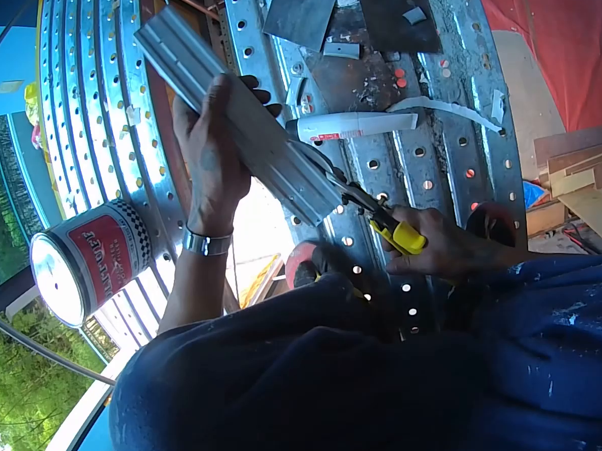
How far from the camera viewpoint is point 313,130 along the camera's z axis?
15.80 inches

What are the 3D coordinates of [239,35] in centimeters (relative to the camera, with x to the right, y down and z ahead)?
(-11.2, -29.2, 41.6)

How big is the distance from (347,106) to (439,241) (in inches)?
9.20

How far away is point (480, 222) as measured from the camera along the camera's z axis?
40.4cm

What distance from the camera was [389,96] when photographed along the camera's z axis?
39.5 cm

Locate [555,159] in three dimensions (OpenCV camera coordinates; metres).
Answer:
(2.614, -0.721, 2.383)

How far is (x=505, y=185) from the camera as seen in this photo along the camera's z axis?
1.319 ft

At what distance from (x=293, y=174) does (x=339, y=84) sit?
0.197 m

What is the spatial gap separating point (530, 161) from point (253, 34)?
10.410 feet

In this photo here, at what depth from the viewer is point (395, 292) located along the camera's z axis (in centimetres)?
48.6

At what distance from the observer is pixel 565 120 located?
7.351 feet

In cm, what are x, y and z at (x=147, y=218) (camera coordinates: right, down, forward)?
(-29.7, -1.3, 54.3)

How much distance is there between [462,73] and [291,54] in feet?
0.827

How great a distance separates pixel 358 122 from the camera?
1.268ft

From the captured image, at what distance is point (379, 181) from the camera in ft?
1.432

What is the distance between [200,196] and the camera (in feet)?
0.858
